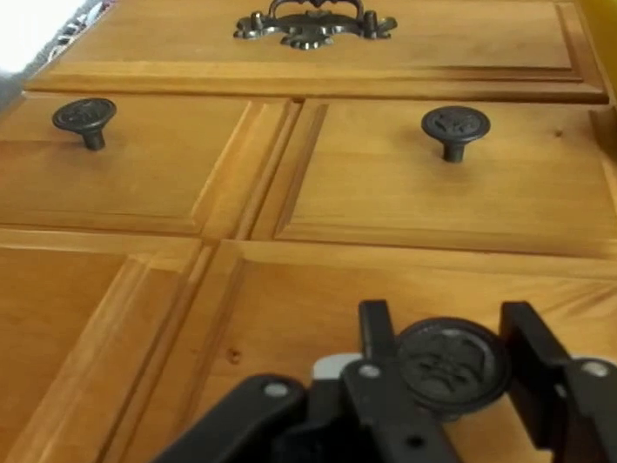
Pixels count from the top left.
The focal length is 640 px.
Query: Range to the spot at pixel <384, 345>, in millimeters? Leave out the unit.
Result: 139
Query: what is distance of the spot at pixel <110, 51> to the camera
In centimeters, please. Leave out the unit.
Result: 43.7
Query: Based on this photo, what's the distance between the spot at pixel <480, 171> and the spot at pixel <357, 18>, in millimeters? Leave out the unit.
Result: 182
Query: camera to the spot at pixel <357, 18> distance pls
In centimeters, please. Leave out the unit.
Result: 42.9
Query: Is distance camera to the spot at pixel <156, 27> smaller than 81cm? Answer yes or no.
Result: yes
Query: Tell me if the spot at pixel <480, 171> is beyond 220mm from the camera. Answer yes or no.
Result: yes
